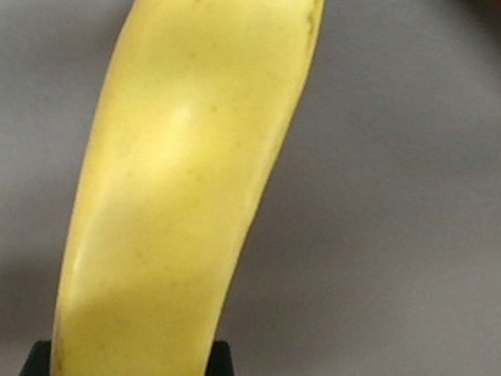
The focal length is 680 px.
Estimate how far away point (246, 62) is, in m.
0.104
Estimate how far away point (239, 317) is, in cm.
20.5
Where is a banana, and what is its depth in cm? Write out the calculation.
Position in the image: (210, 64)
Edge pixels: (82, 176), (250, 221)
Apparent size = sqrt((250 - 82)**2 + (221 - 176)**2) = 174 px
True size ~ 2.9 cm
Distance from the camera = focal length * true size / apparent size = 680 * 2.9 / 174 = 11.3 cm
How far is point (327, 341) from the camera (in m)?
0.210
